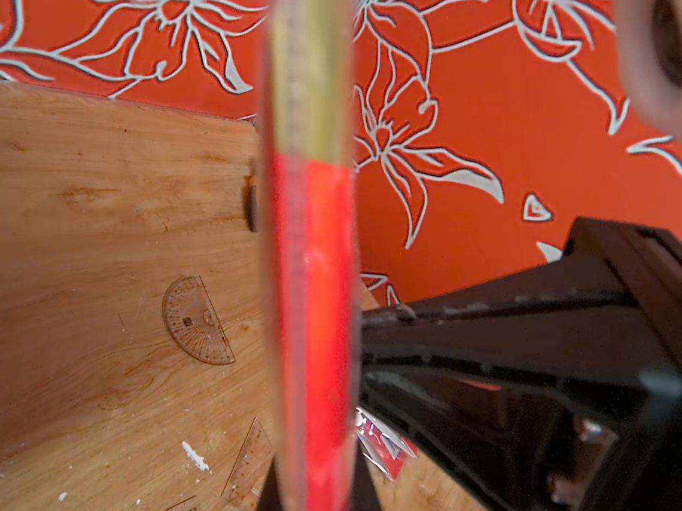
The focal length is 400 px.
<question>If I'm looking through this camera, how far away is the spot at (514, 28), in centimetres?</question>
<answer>56.9 cm.</answer>
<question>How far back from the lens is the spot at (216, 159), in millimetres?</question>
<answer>587 mm.</answer>
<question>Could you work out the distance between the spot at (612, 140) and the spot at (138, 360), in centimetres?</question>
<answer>60.1 cm.</answer>
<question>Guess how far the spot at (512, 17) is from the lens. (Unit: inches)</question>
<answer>22.4 in.</answer>
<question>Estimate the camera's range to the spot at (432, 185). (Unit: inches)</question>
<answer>25.9 in.</answer>
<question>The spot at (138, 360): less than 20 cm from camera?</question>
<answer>No.</answer>
